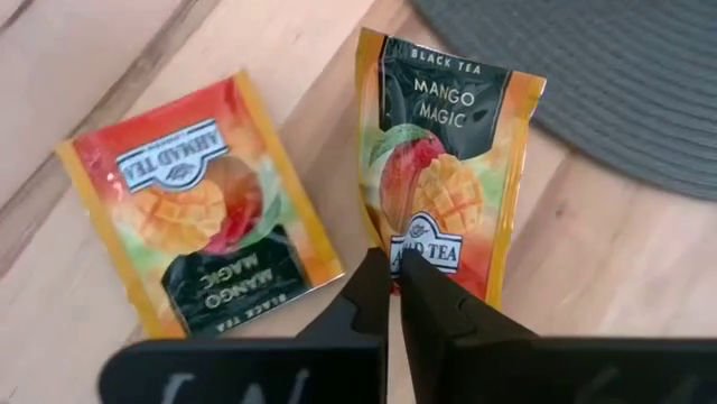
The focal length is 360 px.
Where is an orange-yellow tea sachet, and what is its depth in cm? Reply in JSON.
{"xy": [183, 174], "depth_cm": 11.6}
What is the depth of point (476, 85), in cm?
10.8
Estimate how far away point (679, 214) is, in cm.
14.3
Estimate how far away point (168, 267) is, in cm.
11.4
